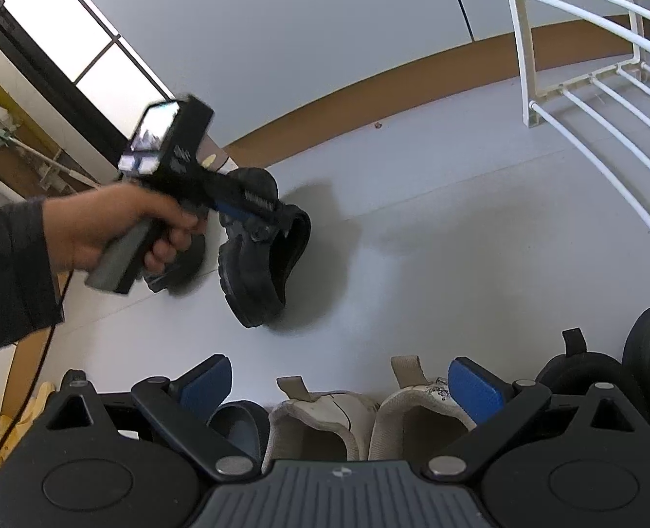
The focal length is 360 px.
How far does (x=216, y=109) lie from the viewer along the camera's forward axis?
0.575m

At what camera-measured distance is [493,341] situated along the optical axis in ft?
1.039

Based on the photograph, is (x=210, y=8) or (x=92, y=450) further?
(x=210, y=8)

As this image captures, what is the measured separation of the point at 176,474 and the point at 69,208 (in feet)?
0.894

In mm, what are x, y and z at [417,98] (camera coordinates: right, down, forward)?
(160, -292, 571)

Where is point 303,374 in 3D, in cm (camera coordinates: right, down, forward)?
(-2.6, 12.7, 40.2)

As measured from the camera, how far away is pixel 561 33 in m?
0.419

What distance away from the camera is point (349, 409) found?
0.878ft

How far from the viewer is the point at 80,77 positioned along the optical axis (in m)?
0.940

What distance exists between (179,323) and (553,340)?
1.788 ft

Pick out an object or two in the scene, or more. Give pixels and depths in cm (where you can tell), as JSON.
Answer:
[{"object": "dark slip-on", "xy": [240, 424], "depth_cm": 35.6}, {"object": "white wire shoe rack", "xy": [639, 106]}]

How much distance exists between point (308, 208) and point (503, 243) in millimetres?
305

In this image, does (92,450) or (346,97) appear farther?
(346,97)

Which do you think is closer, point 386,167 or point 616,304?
point 616,304

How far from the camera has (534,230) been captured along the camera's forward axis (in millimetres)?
355

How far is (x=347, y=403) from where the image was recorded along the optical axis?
0.905 feet

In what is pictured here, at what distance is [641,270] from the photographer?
0.263m

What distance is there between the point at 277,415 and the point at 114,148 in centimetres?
134.4
